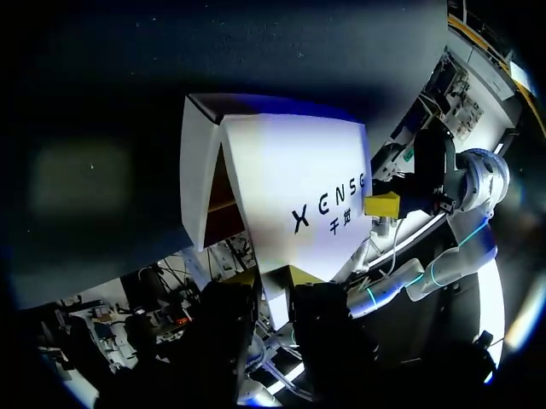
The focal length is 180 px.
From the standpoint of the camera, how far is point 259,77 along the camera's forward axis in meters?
0.109

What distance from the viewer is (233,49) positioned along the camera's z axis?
0.079 meters

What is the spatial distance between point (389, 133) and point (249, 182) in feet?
2.080

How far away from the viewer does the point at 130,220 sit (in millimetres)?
125

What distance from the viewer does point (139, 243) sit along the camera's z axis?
15.6cm

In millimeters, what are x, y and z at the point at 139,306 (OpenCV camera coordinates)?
(-986, 777, 864)

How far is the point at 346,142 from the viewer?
145mm

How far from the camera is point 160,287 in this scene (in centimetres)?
108.9

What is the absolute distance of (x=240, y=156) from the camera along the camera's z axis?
0.256 ft

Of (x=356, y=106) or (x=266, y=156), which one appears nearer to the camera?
(x=266, y=156)

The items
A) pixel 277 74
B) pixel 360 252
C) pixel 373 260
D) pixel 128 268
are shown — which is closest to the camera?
pixel 277 74

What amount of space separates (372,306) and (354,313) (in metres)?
0.070

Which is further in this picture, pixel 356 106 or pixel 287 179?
pixel 356 106

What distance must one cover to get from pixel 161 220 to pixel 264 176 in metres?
0.134

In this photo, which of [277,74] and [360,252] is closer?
[277,74]

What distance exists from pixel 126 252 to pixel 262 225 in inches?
7.08

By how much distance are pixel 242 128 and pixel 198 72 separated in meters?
0.052

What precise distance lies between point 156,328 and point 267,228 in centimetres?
374.0

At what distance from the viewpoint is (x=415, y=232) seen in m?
3.806

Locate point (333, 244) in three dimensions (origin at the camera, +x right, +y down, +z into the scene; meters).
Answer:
(0.050, 0.038, 0.146)

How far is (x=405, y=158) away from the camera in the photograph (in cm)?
319.6

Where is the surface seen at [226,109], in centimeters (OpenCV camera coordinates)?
(-2.3, -4.3, 7.5)

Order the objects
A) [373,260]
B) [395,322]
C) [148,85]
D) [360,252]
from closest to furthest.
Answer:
1. [148,85]
2. [360,252]
3. [395,322]
4. [373,260]
